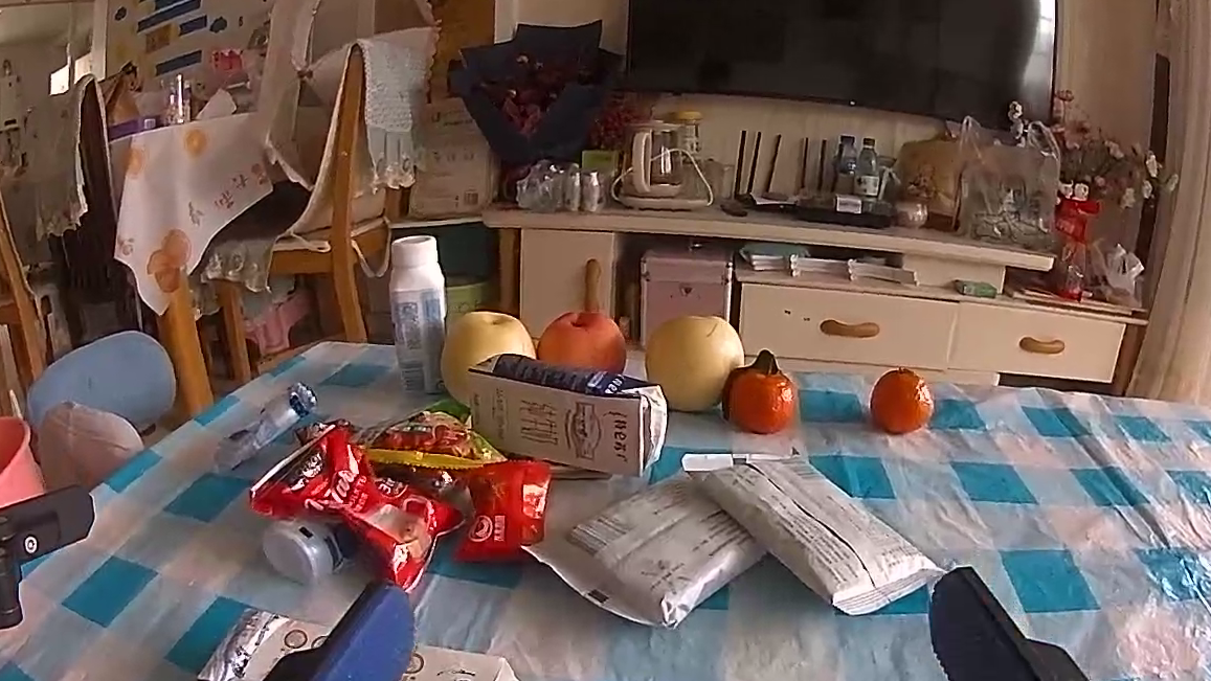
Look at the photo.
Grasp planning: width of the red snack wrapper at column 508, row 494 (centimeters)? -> About 4.1 cm.
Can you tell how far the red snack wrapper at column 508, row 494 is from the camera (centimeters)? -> About 35.3 cm.
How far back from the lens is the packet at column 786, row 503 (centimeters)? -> About 34.8 cm.
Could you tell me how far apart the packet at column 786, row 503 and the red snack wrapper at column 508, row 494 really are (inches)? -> About 6.1 in.
